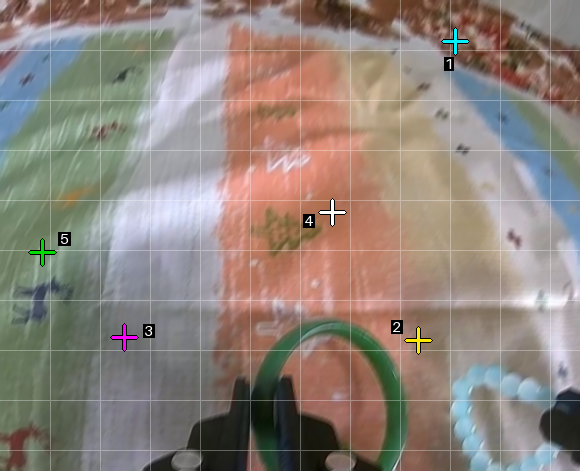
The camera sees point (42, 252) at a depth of nineteen centimetres.
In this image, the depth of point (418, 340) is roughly twenty centimetres.
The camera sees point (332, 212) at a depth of twenty-five centimetres.
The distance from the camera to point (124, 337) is seventeen centimetres.
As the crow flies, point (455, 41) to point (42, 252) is seventy-three centimetres.
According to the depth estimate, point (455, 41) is sixty centimetres from the camera.
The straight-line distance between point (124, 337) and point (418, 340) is sixteen centimetres.
